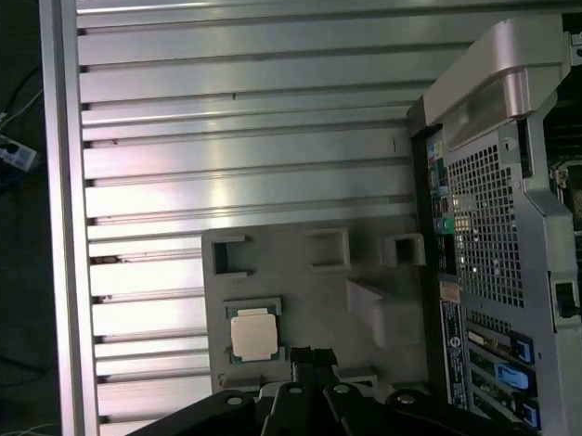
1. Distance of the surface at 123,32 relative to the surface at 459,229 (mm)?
I get 383 millimeters.
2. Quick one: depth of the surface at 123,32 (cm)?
I'd say 38.0 centimeters.
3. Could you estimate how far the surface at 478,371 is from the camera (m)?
Approximately 0.325 meters.
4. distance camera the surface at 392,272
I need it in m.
I'd say 0.368 meters.
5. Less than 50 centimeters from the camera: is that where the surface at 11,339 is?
No
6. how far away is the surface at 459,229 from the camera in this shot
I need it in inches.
The camera is 12.3 inches from the surface at 459,229.
